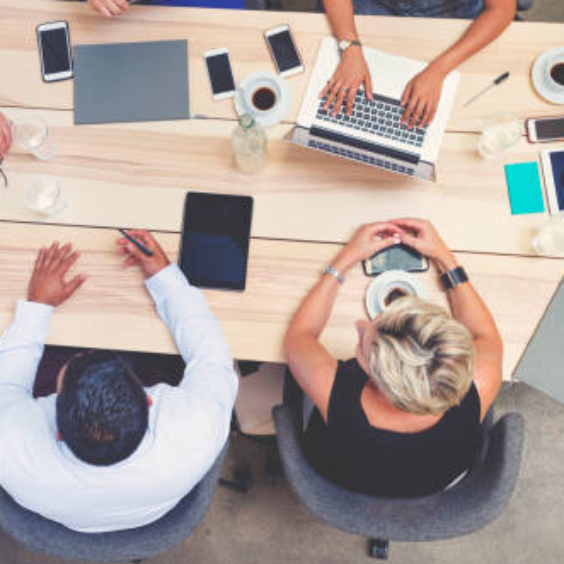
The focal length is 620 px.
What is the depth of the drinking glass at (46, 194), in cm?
160.5
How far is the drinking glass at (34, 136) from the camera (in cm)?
164.7
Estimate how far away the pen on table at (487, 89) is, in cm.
164.1
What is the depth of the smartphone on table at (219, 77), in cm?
169.1
